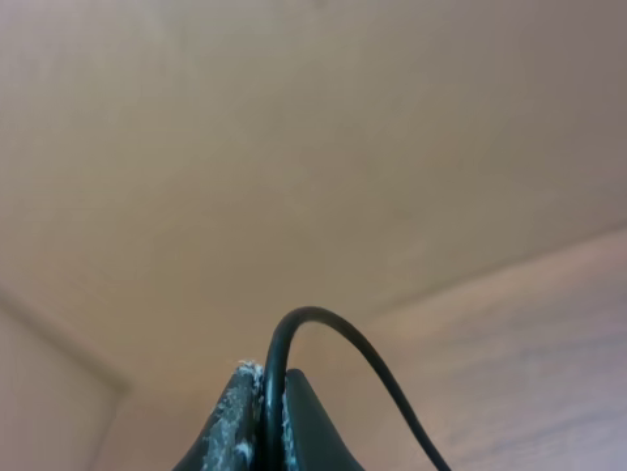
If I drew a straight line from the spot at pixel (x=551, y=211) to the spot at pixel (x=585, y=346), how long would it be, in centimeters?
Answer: 19.8 cm
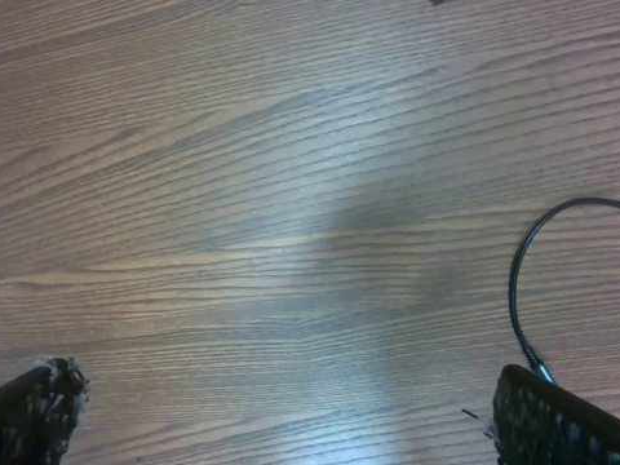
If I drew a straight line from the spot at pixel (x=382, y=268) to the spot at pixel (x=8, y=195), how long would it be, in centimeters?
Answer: 36.2 cm
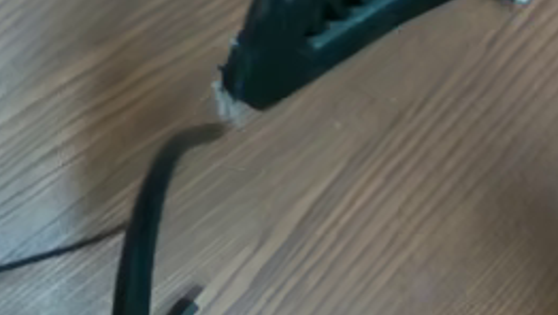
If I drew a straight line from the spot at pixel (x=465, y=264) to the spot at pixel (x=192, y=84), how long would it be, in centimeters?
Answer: 22.5 cm
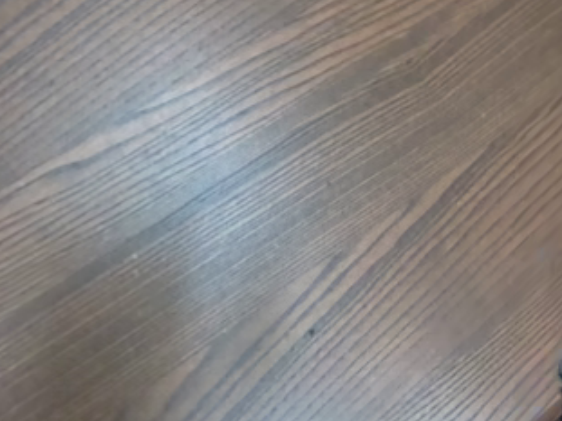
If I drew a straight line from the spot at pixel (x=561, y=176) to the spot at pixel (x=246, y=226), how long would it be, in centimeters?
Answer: 26.0 cm
